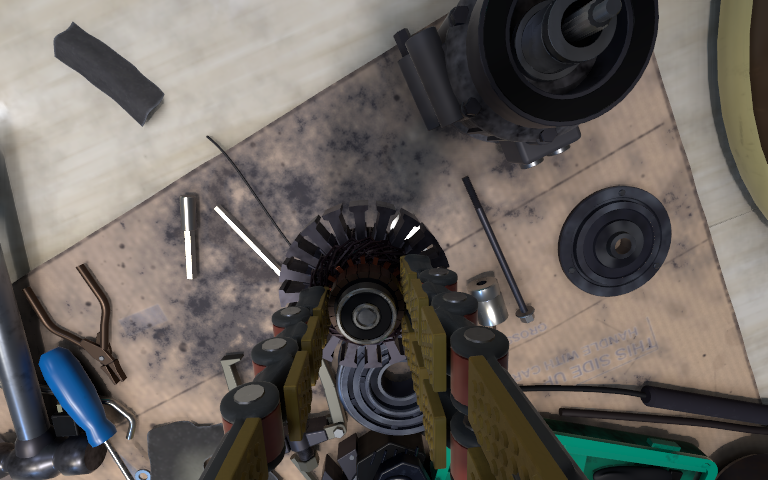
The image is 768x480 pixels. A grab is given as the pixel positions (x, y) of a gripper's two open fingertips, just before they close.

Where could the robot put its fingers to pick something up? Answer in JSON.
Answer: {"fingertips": [[482, 257], [509, 242]]}

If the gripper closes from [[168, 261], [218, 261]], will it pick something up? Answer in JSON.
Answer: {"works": true}

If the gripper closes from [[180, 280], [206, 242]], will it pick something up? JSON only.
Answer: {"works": false, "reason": "slips"}

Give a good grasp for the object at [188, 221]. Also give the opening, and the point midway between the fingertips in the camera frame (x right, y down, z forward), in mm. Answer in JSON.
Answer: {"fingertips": [[174, 235], [210, 238]], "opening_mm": 32, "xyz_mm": [-172, -3, 352]}

